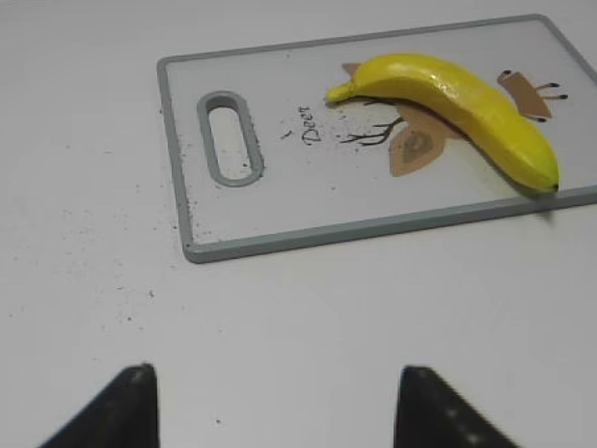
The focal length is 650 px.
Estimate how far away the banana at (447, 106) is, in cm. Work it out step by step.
Real size ≈ 16.1 cm
Edges: (358, 68), (554, 153)
Size in pixels = √((554 − 358)² + (153 − 68)²) = 214 px
Distance = focal length × real size ÷ size in pixels = 650 × 16.1 ÷ 214 = 48.9 cm
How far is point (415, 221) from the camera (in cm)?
44.2
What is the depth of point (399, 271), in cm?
42.2
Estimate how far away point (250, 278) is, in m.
0.418
